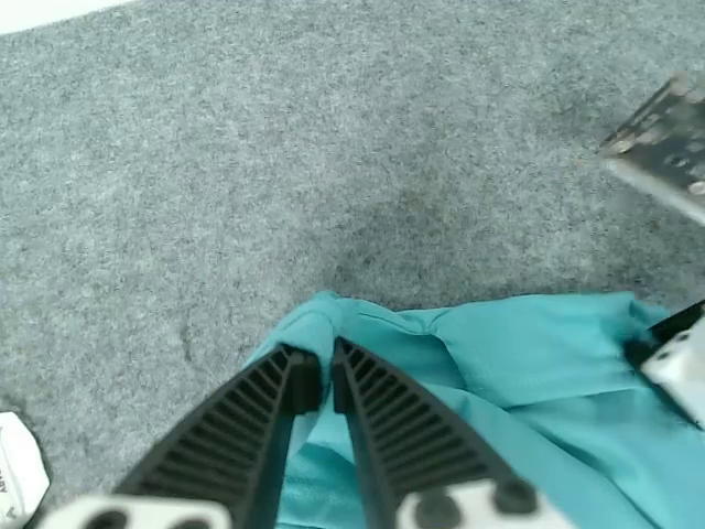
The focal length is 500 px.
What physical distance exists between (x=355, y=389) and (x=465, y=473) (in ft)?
0.112

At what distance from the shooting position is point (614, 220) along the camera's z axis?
0.269m

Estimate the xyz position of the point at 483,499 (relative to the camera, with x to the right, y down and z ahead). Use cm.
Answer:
(1.9, 3.4, 7.3)

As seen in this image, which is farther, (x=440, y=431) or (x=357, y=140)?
(x=357, y=140)

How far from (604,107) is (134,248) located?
27.3 cm

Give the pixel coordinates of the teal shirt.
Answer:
(495, 364)

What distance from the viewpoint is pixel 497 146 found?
279 millimetres

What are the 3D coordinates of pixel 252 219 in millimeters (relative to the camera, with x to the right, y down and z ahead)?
(-54, -25, 273)

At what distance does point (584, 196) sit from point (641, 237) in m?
0.036

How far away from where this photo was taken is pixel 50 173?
28.1 cm

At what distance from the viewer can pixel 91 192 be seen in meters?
0.278

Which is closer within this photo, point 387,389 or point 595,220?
point 387,389

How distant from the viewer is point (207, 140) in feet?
0.929

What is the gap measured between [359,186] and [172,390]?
14.5 cm

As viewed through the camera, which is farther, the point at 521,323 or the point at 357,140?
the point at 357,140

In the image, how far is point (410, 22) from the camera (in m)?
0.297

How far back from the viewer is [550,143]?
279mm

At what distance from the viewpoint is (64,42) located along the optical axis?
0.298m
